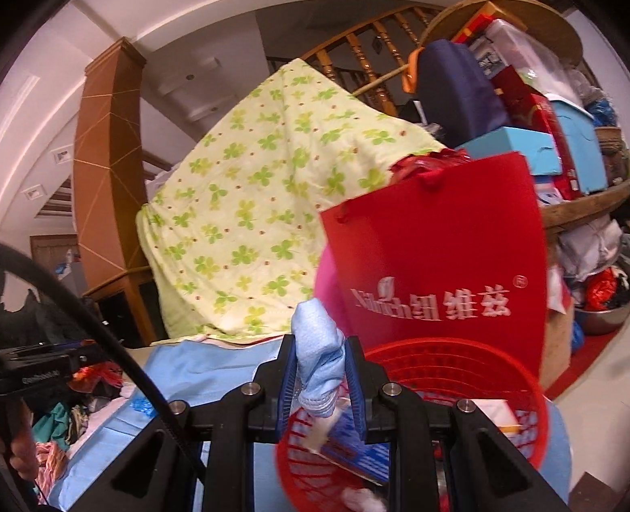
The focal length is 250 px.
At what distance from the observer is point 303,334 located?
0.376 ft

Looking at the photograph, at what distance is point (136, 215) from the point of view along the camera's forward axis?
3.770 ft

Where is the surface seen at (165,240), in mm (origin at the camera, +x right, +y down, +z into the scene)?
(-783, -94, 1131)

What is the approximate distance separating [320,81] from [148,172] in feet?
12.49

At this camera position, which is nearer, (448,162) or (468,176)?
(468,176)

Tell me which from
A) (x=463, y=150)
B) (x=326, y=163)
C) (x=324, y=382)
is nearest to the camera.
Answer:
(x=324, y=382)

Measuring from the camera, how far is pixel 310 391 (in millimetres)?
105

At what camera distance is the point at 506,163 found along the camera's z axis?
0.578ft

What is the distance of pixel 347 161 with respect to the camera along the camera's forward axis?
0.73 m

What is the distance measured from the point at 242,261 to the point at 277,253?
0.17 metres

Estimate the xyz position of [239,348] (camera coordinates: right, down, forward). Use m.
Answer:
(-0.292, 0.348, 0.871)

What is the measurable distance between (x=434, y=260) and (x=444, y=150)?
333 mm

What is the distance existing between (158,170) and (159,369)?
4.29 metres

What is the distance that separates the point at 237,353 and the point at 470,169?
839mm

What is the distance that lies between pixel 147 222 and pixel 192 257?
0.38 meters

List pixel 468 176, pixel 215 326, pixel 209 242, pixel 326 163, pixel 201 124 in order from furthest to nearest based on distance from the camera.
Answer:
pixel 201 124
pixel 209 242
pixel 215 326
pixel 326 163
pixel 468 176

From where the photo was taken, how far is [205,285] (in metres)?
1.07

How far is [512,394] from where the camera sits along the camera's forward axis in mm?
154

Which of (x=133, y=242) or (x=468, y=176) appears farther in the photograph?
(x=133, y=242)

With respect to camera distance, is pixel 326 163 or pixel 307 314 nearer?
pixel 307 314

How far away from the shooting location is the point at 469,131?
1.629 ft

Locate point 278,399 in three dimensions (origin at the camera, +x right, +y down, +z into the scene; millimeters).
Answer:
(-12, 47, 72)

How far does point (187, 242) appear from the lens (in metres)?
1.13
